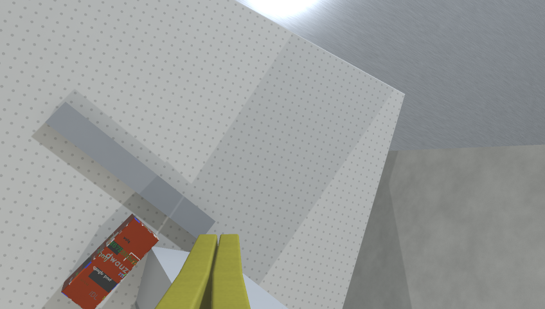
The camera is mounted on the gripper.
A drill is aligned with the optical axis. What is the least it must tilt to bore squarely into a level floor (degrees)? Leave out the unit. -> 23
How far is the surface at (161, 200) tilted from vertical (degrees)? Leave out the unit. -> 90
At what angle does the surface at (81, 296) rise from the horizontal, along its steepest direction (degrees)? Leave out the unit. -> 0
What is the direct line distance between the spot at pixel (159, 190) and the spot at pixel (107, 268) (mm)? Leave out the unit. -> 87
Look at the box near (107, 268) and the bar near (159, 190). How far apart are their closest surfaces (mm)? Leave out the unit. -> 19
